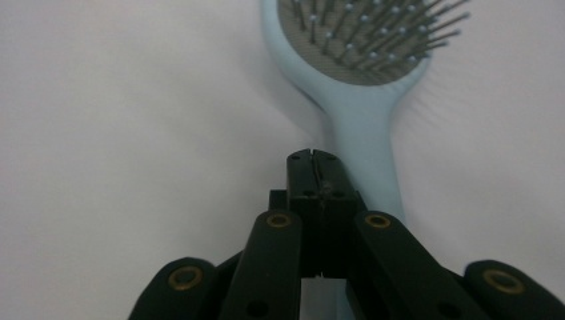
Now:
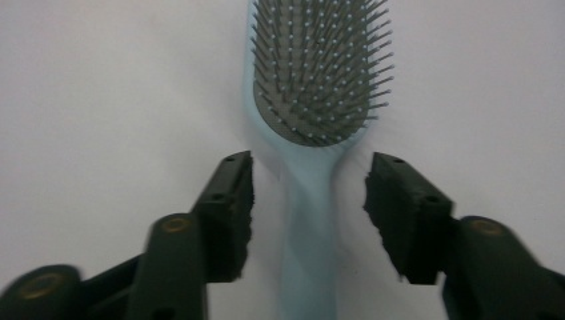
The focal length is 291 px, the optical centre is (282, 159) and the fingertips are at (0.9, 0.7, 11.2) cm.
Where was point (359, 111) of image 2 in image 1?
[422, 32]
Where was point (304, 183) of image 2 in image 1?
[357, 129]
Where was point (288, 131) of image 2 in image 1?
[331, 64]
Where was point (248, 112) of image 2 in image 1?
[273, 45]
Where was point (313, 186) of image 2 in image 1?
[370, 132]
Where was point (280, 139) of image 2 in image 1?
[321, 76]
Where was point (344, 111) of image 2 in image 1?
[404, 36]
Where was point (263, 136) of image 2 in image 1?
[297, 75]
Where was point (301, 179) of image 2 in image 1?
[354, 124]
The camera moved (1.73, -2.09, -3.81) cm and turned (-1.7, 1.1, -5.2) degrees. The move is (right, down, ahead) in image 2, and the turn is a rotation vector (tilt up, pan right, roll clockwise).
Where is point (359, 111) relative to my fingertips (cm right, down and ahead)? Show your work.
In image 1: (422, 32)
Lens distortion: small
Without the rotation = (422, 32) rotated by (1.7, -1.1, 5.2) degrees = (428, 36)
Parallax in y = 36 - 111 = -75 px
Pixels from centre = 36 - 159 = -123 px
Depth = (focal length · move down - pixels from centre · move ahead) / parallax = (291 · (-2.09) - (-123) · (-3.81)) / (-75) = (-608.19 - 468.63) / (-75) = -1076.82 / (-75) = 14.4 cm
Right of the camera = (x - centre x) · depth / focal length = (359 - 282) · 14.4 / 291 = 3.8 cm
Down from the camera = (y - centre y) · depth / focal length = (111 - 159) · 14.4 / 291 = -2.4 cm
Offset = (right, down, depth) - fingertips = (3.8, -2.4, 14.4) - (0.9, 0.7, 11.2) = (2.9, -3.1, 3.2) cm
If I closed now, would that point be between the fingertips? no
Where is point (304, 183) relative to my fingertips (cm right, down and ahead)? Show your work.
In image 1: (357, 129)
Lens distortion: small
Without the rotation = (357, 129) rotated by (1.7, -1.1, 5.2) degrees = (354, 127)
Parallax in y = 127 - 183 = -56 px
Pixels from centre = 127 - 159 = -32 px
Depth = (focal length · move down - pixels from centre · move ahead) / parallax = (291 · (-2.09) - (-32) · (-3.81)) / (-56) = (-608.19 - 121.92) / (-56) = -730.11 / (-56) = 13.0 cm
Right of the camera = (x - centre x) · depth / focal length = (304 - 282) · 13.0 / 291 = 1.0 cm
Down from the camera = (y - centre y) · depth / focal length = (183 - 159) · 13.0 / 291 = 1.1 cm
Offset = (right, down, depth) - fingertips = (1.0, 1.1, 13.0) - (0.9, 0.7, 11.2) = (0.1, 0.4, 1.8) cm
If I closed now, would that point be between the fingertips? no
